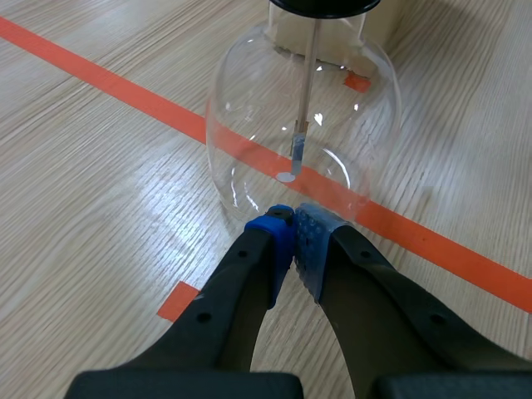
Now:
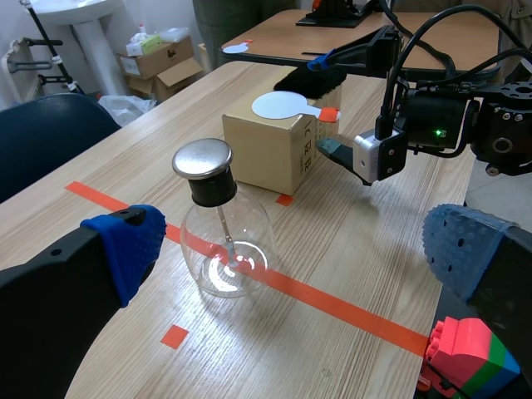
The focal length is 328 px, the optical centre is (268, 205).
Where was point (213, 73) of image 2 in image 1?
out of view
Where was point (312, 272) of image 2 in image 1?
[427, 202]
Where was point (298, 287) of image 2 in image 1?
[405, 227]
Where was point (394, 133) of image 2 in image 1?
out of view
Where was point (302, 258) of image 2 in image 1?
[405, 177]
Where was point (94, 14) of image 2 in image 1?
out of view
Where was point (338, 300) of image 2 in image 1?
[479, 257]
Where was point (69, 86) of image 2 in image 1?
out of view
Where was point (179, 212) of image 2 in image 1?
[181, 80]
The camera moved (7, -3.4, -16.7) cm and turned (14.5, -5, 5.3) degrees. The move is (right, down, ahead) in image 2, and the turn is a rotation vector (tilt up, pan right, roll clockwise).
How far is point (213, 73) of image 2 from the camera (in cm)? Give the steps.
Match in image 1: out of view, so can't triangulate
Depth ≈ 79.4 cm
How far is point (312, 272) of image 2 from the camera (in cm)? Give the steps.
Match in image 1: (427, 202)
Lens distortion: small
Without the rotation = (427, 202) rotated by (-14.5, 5, -5.3) degrees = (472, 271)
Parallax in x = 472 − 312 = 160 px
Pixels from centre = 472 − 268 = 204 px
Depth = (focal length × move right − pixels from centre × move ahead) ÷ parallax = (328 × 7 − 204 × (-16.7)) ÷ 160 = (2296 − (-3406.8)) ÷ 160 = 5702.8 ÷ 160 = 35.6 cm
